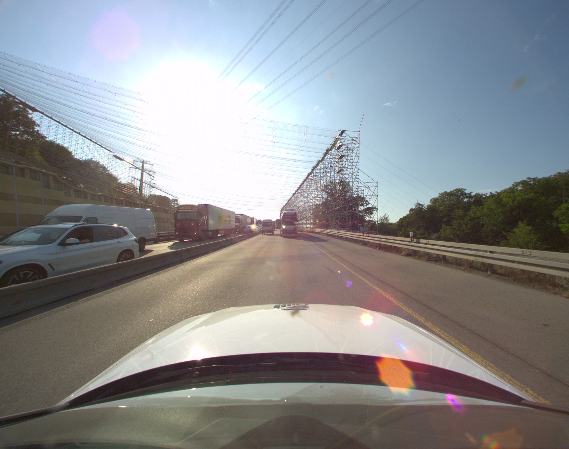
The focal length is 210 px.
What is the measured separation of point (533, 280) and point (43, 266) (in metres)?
12.3

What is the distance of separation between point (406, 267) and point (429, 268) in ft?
2.45

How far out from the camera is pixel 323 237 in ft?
94.5

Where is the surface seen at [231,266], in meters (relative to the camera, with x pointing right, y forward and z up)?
(-2.22, 8.25, -1.66)

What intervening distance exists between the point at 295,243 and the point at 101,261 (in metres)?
14.6

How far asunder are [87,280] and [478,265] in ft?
39.8

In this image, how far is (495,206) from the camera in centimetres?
7624

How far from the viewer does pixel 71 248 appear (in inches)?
221

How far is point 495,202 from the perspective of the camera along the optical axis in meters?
75.3

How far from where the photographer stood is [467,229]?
47.8 meters

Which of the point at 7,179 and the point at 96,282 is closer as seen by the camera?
the point at 96,282

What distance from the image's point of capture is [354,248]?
1438 centimetres

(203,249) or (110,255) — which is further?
(203,249)

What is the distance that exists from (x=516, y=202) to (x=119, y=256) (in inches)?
4006

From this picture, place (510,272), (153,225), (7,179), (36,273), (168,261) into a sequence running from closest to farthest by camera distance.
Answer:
(36,273) → (510,272) → (168,261) → (153,225) → (7,179)

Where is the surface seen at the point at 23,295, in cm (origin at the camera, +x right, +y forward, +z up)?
(-493, 395, -132)

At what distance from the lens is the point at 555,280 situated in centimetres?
535

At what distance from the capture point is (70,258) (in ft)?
18.1

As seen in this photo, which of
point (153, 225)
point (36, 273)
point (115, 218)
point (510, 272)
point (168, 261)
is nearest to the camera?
point (36, 273)

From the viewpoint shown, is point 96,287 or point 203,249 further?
point 203,249

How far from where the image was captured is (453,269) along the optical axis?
7437 millimetres

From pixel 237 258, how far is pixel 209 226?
50.4 feet

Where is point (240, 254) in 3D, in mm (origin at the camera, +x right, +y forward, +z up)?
(-2596, 11578, -1697)
